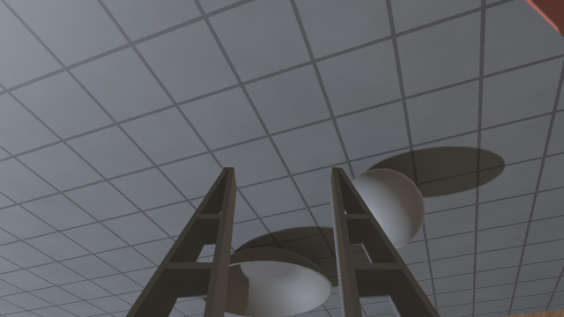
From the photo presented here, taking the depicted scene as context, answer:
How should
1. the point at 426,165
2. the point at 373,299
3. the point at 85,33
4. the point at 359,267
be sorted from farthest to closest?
the point at 373,299 → the point at 426,165 → the point at 85,33 → the point at 359,267

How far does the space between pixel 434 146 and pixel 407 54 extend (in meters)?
0.10

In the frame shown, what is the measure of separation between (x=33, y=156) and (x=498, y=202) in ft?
1.38

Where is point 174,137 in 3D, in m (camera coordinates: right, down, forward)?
(-0.085, -0.016, 0.292)

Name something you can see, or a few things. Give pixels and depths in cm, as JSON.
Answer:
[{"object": "ball", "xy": [392, 203], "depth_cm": 27.4}]

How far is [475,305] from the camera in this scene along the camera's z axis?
1.790ft

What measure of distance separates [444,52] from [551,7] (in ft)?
0.27

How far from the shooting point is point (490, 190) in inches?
13.53

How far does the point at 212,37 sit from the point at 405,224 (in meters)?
0.19

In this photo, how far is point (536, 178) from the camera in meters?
0.33

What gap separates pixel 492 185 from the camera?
13.31 inches

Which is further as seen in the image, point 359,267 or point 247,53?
point 247,53

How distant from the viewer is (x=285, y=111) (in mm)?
273

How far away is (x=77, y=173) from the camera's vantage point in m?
0.32

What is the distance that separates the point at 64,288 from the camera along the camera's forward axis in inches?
19.43

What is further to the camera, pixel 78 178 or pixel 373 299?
pixel 373 299

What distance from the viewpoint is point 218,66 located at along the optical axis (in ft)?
0.80

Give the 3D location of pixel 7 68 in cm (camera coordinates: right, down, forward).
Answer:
(-18.2, -6.0, 24.5)
